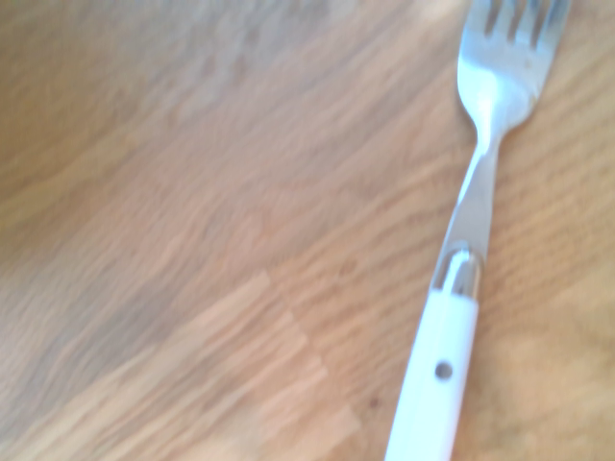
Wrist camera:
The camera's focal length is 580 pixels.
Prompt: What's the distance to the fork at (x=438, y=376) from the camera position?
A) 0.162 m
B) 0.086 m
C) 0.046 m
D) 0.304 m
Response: A

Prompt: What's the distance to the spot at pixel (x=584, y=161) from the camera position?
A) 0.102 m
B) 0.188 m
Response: B

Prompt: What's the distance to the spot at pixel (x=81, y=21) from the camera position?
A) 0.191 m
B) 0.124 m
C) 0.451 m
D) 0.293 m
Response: A

